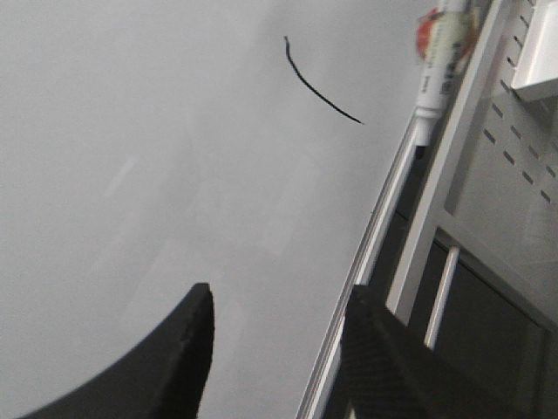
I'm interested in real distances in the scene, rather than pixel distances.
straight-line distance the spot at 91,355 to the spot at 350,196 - 22 cm
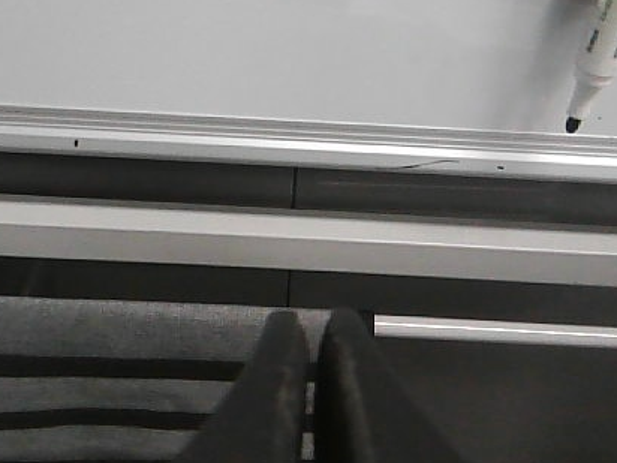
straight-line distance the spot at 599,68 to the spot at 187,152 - 15 cm
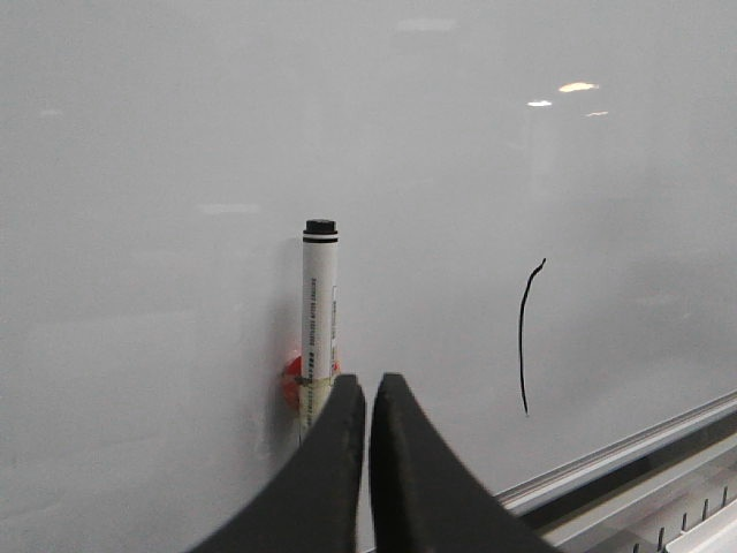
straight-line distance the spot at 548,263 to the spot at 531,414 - 10 cm
